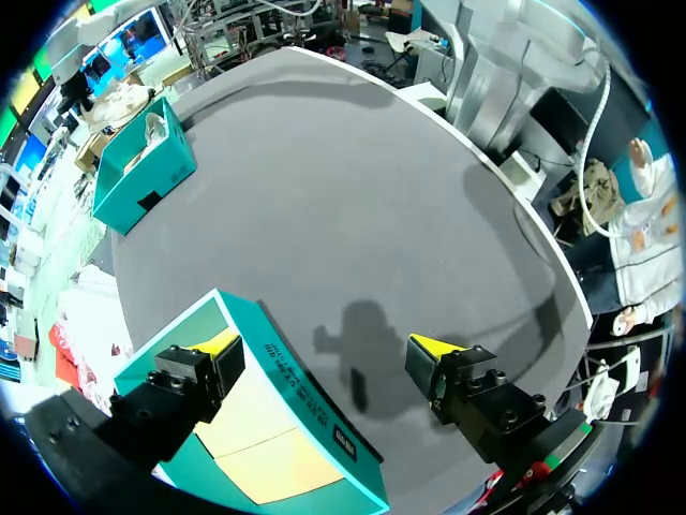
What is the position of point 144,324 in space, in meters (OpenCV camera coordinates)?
(-0.436, 0.159, 0.367)

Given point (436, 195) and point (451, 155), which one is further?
point (451, 155)

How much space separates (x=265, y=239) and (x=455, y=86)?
0.92 metres

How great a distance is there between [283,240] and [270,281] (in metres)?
0.08

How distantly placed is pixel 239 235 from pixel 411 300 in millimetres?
341

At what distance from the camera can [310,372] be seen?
1.096 ft

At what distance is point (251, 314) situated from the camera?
0.30 m

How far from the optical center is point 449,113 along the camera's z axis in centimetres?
74.2

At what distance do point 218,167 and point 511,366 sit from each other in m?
0.80

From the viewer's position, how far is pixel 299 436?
0.29 m

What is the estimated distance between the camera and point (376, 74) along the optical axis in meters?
1.80

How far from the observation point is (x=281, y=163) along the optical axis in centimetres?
47.0

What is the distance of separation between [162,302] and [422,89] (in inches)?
55.29

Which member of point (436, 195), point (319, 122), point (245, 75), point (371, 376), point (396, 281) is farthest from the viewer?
point (245, 75)

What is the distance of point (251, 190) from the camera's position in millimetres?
452

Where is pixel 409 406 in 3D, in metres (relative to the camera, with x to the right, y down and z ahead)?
(0.129, 0.254, 0.305)

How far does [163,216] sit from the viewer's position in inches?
17.76

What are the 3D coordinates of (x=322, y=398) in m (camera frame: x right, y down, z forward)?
(-0.018, 0.226, 0.306)

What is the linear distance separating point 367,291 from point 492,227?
0.31 m

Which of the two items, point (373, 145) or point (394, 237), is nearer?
point (394, 237)

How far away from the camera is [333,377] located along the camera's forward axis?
1.083ft

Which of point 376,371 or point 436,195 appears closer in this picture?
point 376,371

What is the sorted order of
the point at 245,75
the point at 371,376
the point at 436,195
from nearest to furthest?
the point at 371,376 < the point at 436,195 < the point at 245,75
